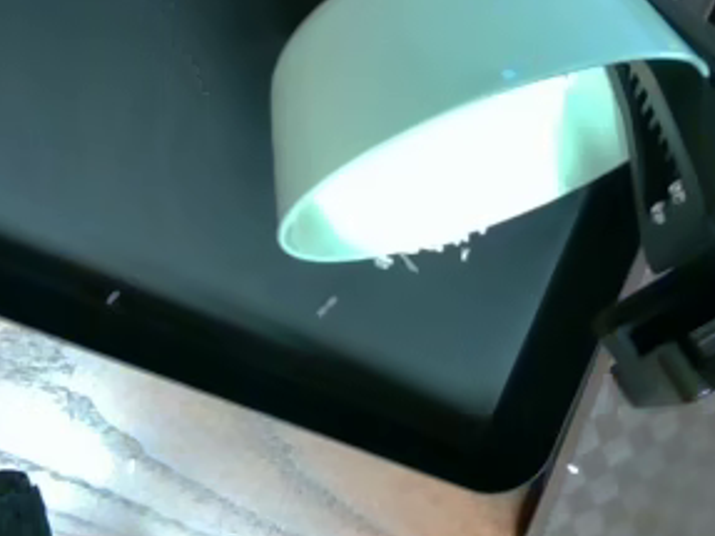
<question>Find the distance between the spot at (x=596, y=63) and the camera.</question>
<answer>16.7 cm</answer>
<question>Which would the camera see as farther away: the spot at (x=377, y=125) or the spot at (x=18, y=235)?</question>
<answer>The spot at (x=18, y=235)</answer>
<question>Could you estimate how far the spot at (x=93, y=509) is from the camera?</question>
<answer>32.2 cm</answer>
